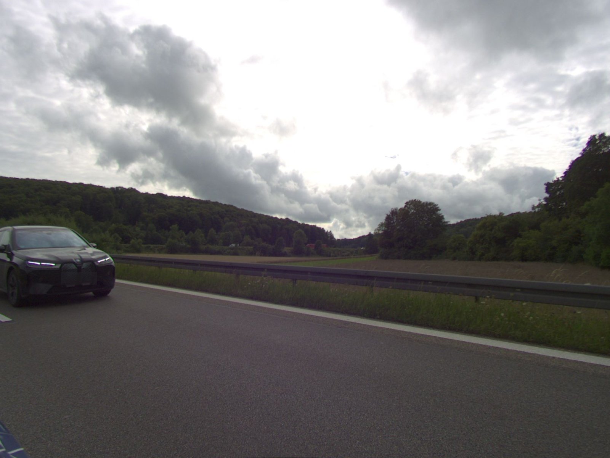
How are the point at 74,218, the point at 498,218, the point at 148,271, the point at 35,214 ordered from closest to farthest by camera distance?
the point at 148,271, the point at 35,214, the point at 74,218, the point at 498,218

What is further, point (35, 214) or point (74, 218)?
point (74, 218)

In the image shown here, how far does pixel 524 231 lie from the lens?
66.8 m

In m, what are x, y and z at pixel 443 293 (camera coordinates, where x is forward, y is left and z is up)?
(6.42, -2.29, -1.03)

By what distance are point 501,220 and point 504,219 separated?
839 millimetres

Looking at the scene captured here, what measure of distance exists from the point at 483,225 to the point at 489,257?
14374 millimetres

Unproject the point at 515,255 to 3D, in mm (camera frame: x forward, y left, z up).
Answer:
(62358, -33385, -4032)

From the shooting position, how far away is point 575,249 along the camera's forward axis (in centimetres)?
5219

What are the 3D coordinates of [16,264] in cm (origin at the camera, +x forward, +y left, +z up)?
(916, 723, -86)

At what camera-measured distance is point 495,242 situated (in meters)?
70.2

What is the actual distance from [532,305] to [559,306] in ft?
1.23

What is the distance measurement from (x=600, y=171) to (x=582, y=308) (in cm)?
6635

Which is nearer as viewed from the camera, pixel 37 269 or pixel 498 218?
pixel 37 269

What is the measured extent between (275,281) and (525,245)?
6289 centimetres

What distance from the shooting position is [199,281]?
10.0 m

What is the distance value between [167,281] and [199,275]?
3.70 feet

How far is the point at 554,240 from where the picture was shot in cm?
5673

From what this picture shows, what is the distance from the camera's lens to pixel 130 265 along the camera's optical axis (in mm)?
12730

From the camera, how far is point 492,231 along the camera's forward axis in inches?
2735

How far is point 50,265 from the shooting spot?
9.71m

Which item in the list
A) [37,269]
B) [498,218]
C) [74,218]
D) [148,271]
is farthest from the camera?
[498,218]

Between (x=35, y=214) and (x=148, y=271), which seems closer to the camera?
(x=148, y=271)

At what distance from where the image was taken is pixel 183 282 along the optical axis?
10.4 m
